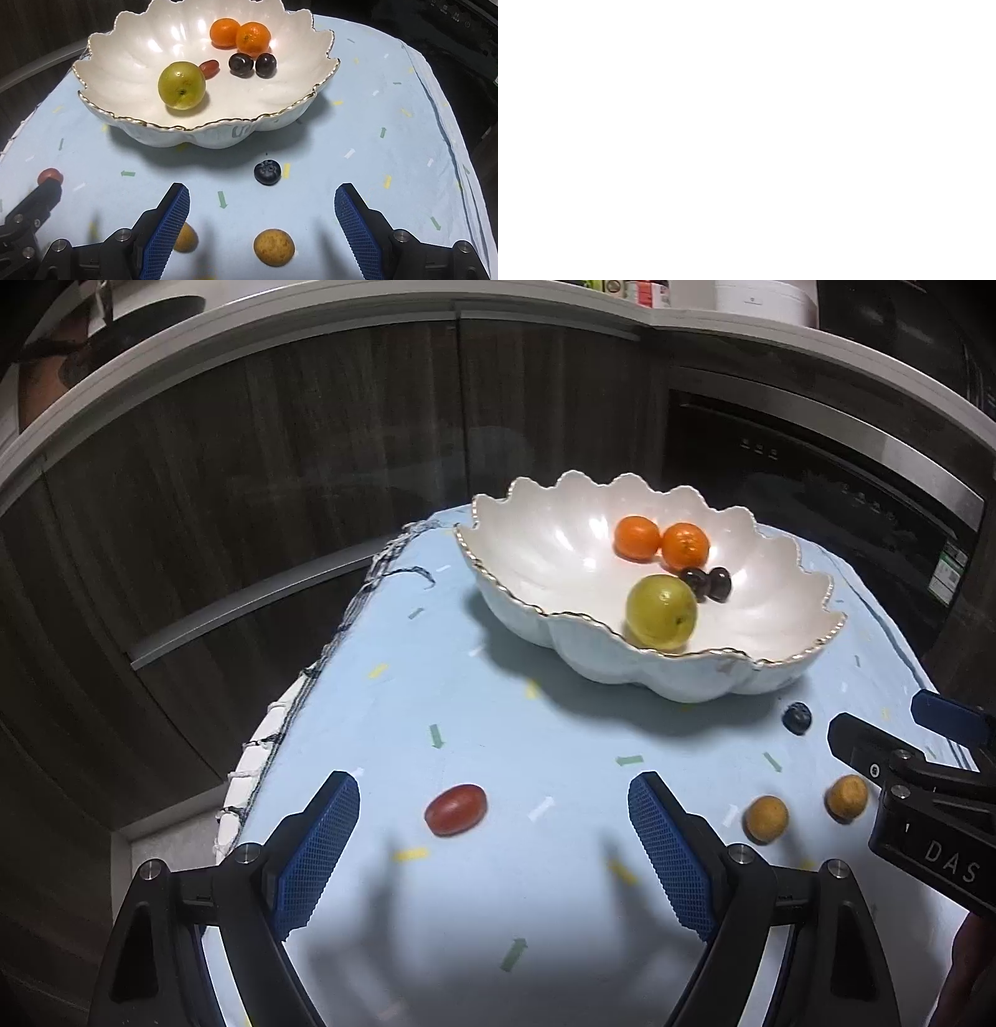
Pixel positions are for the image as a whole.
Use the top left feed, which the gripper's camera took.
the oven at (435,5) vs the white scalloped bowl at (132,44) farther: The oven
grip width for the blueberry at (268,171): 0.9 inches
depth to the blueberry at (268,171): 7.6 inches
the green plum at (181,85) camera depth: 8.5 inches
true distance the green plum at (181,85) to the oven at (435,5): 18.5 inches
